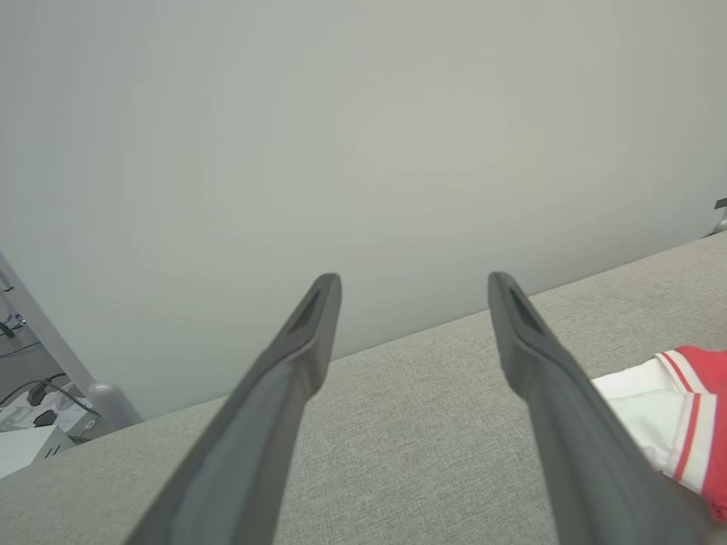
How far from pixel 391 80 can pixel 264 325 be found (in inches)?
15.39

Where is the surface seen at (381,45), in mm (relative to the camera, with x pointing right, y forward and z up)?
(20, 411, 261)

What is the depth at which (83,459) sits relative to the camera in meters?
0.336

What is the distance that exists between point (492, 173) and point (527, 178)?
2.48 inches

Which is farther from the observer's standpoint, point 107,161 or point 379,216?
point 379,216

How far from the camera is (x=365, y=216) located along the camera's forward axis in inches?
20.48

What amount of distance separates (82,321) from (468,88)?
59.8cm

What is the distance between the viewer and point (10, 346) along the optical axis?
3.868 feet

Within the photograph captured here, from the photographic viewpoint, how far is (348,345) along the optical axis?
63.6 centimetres

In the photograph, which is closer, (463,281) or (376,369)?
(376,369)

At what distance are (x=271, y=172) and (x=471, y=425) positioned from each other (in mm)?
363

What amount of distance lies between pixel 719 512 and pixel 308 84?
19.33 inches

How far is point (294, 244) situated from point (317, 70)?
0.729ft

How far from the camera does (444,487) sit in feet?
0.789

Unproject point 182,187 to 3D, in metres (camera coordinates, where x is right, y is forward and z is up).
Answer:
(-0.215, 0.455, 0.102)

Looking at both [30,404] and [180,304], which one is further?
[30,404]

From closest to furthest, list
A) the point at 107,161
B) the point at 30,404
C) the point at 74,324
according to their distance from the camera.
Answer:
1. the point at 107,161
2. the point at 74,324
3. the point at 30,404

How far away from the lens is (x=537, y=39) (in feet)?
1.436

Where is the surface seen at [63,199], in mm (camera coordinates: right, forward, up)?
(-341, 438, 84)

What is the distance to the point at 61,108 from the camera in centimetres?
39.1

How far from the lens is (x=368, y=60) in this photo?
0.417 metres

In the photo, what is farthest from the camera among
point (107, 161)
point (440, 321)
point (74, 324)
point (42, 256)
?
point (440, 321)

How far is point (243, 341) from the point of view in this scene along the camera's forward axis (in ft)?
1.935
